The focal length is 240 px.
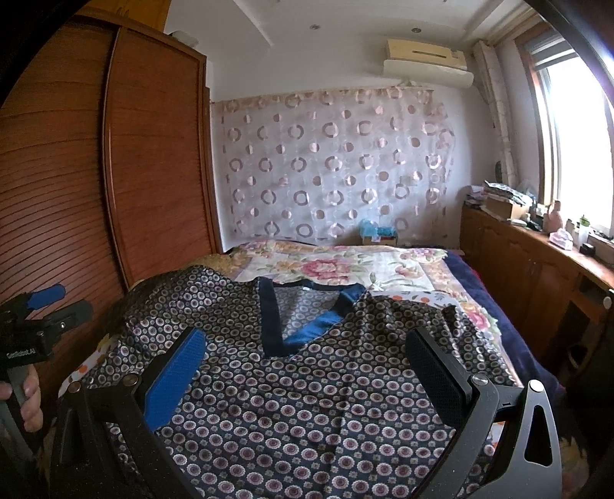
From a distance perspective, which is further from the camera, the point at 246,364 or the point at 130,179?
the point at 130,179

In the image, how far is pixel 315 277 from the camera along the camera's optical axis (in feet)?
3.94

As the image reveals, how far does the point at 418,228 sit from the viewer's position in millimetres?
2037

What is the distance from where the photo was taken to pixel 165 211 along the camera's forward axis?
1.01m

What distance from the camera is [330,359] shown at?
1.100 ft

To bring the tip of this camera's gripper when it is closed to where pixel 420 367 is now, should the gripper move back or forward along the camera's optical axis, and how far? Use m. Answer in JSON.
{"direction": "back", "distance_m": 0.038}

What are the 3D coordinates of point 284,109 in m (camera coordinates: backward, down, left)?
(-1.877, -1.415, 0.200)

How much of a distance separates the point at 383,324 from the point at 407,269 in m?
0.93

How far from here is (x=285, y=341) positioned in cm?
37.8

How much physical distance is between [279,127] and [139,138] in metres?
1.47

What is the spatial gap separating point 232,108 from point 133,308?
2285 mm

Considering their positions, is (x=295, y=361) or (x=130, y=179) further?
(x=130, y=179)

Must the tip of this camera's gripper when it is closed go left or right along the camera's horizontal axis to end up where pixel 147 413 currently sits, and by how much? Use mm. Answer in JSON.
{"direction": "left", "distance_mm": 54}

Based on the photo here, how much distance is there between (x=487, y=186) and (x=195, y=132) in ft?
6.74

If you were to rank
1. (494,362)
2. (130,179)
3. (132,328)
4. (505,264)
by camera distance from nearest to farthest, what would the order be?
(494,362), (132,328), (130,179), (505,264)

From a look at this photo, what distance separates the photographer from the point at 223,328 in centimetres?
40.9

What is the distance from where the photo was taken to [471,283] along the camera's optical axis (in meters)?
1.01

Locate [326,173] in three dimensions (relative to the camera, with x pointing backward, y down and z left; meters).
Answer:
(-2.048, -0.805, -0.176)

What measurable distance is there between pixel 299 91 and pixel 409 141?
109.6 centimetres

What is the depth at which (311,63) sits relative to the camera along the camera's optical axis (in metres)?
1.66

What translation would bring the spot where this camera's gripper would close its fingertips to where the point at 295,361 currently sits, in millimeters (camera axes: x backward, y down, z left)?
(-207, 108, 18)

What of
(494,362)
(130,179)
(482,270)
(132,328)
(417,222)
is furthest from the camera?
(417,222)

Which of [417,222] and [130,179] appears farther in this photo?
[417,222]

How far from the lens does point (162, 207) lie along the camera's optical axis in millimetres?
983

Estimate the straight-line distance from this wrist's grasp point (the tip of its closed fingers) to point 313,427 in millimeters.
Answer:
179

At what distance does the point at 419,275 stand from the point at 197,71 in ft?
5.78

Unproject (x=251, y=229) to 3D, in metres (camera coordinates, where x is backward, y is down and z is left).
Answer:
(-2.381, -0.344, 0.558)
